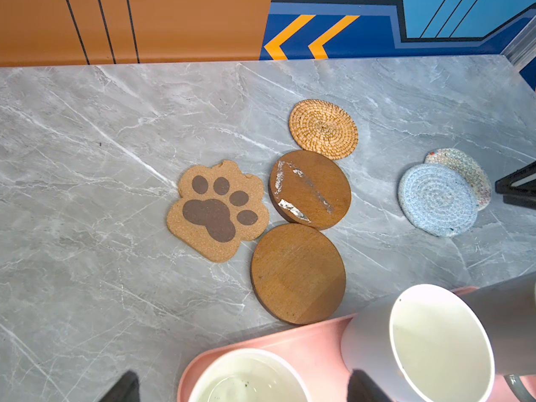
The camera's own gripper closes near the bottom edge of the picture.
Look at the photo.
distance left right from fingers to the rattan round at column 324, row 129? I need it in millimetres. 124 right
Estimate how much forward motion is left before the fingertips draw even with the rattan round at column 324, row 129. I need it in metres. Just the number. 0.376
